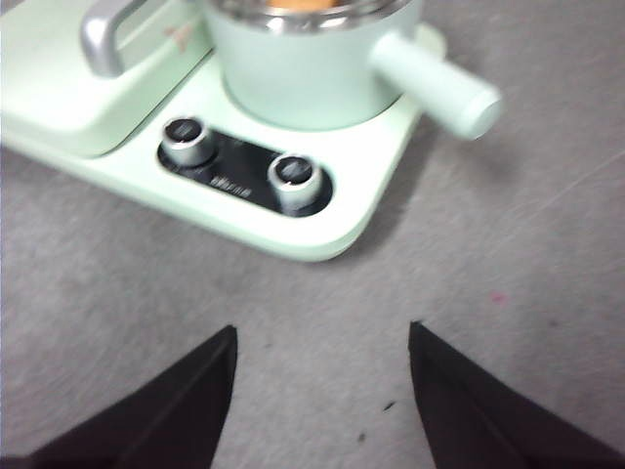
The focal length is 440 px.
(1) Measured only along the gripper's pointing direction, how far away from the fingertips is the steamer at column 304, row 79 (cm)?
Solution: 19.9cm from the fingertips.
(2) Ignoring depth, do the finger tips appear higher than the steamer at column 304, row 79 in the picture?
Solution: No.
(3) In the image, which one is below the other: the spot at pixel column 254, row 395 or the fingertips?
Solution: The spot at pixel column 254, row 395 appears below the fingertips in the image.
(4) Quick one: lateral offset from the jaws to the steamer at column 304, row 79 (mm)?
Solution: 11mm to the left, more or less.
